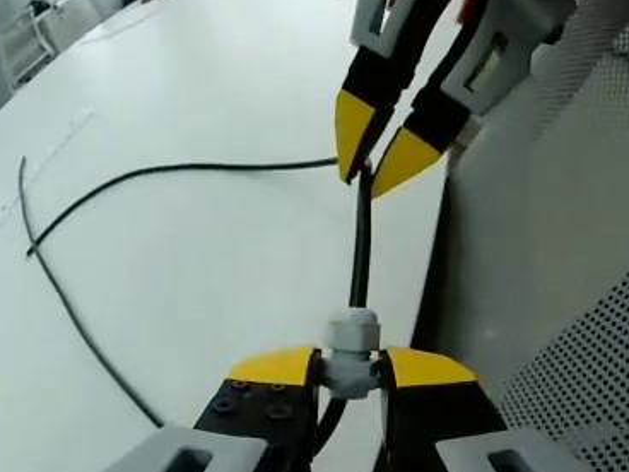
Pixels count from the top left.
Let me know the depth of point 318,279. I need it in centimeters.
27.2cm
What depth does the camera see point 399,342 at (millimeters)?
234mm
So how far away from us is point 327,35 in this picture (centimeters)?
51.1cm
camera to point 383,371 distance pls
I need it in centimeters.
10.9cm
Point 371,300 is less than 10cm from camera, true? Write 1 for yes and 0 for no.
0
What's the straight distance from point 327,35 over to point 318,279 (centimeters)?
42.4cm
